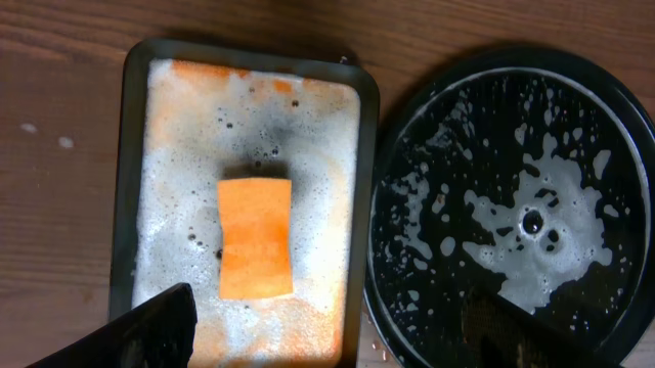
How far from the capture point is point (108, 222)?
26.2cm

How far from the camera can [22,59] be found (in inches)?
9.67

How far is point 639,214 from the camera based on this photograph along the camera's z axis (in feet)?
1.152

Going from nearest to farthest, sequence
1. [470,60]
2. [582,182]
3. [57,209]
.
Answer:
[57,209]
[470,60]
[582,182]

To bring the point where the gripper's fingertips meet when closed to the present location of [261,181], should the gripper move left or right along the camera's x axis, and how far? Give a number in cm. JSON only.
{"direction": "left", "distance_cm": 5.0}

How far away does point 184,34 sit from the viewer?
0.268 m

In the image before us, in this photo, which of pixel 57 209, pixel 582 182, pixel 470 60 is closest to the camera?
pixel 57 209

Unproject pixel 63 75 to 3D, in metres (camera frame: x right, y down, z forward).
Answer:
(-0.203, -0.084, 0.252)

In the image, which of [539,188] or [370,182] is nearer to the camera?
[370,182]

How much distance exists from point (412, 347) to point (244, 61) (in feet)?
0.942

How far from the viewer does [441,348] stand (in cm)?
30.8

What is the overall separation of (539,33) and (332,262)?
1.016 feet

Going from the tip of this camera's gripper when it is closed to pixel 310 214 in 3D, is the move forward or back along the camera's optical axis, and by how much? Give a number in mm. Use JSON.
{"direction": "forward", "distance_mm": 191}

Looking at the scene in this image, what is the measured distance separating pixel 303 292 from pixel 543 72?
1.007 feet

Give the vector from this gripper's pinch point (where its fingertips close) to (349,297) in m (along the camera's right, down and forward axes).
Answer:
(0.019, 0.064, 0.192)

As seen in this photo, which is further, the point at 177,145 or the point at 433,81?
the point at 433,81

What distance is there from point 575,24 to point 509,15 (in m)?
0.079

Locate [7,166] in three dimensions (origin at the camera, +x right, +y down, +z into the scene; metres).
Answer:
(-0.241, -0.014, 0.247)

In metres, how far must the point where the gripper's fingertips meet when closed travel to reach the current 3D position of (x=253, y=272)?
0.172

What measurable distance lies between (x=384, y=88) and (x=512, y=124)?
129 millimetres

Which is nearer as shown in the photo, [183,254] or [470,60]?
[183,254]

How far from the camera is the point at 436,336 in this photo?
0.307 meters

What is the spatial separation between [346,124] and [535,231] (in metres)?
0.217

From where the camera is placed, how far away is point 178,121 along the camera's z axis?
26.3cm

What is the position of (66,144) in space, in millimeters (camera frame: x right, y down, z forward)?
(-203, -31, 254)

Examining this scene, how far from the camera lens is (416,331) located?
0.989ft

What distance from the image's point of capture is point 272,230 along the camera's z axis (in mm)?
256
